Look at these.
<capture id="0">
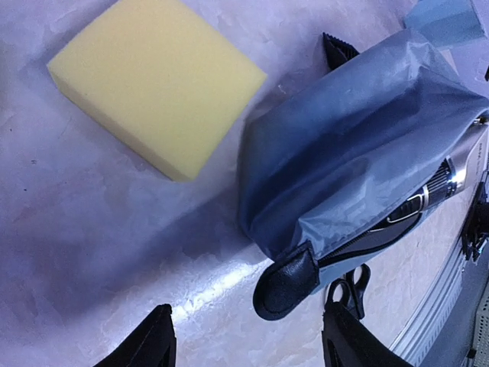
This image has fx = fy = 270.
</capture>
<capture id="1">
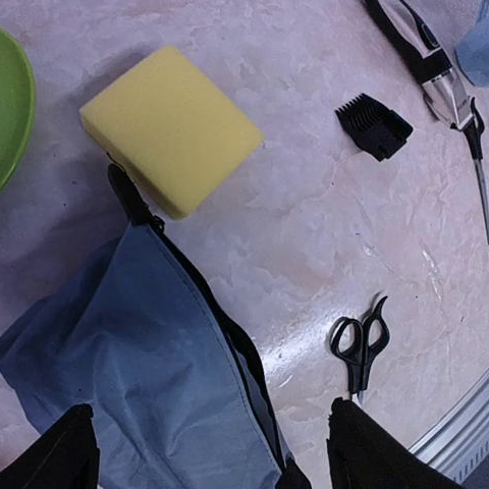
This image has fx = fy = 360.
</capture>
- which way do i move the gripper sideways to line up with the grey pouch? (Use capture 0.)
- right
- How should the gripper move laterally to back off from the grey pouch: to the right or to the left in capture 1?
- right
